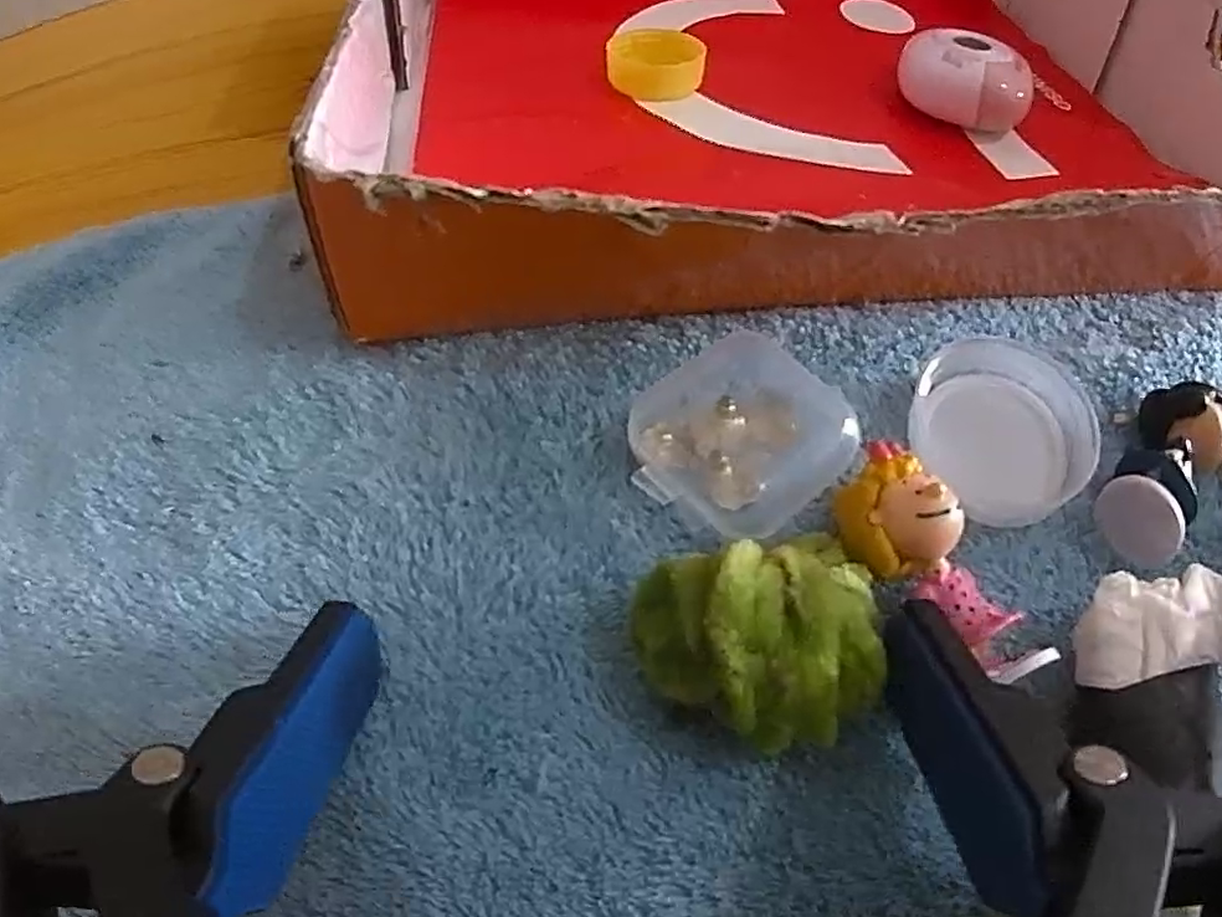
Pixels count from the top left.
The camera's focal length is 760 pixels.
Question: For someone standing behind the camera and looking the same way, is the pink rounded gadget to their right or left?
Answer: Right

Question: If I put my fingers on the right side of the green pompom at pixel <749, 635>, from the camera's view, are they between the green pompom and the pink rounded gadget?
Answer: Yes

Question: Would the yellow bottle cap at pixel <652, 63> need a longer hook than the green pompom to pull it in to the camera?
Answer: Yes

